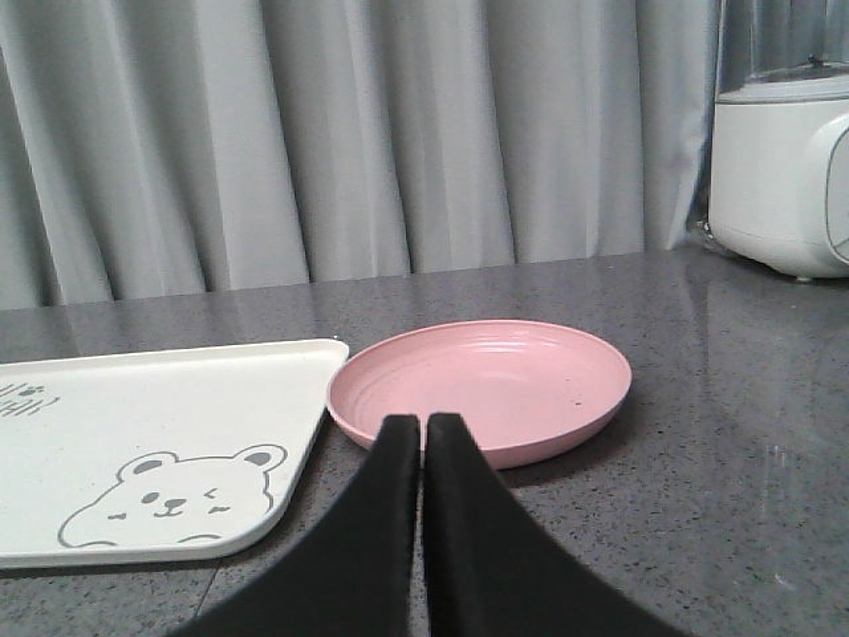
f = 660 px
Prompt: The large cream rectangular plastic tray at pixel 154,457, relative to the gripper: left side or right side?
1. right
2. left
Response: 2

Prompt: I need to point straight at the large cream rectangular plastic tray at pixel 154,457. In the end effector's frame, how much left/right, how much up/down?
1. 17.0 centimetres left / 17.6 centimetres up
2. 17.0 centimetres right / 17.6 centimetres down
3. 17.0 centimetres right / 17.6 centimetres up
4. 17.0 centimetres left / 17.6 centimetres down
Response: 4

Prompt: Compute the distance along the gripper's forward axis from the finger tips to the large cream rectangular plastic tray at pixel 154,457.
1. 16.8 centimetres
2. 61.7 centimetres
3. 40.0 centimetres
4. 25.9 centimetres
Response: 4

